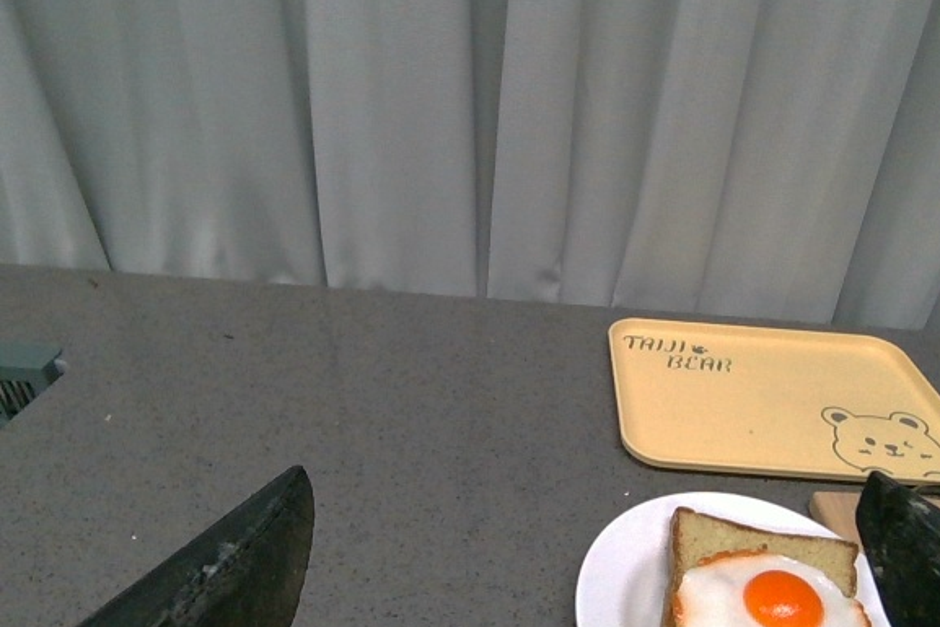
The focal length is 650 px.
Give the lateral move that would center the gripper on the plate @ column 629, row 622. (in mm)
right 53

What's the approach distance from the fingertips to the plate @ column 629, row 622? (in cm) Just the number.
17.5

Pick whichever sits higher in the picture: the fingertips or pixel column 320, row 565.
the fingertips

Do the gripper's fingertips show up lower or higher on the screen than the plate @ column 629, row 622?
higher

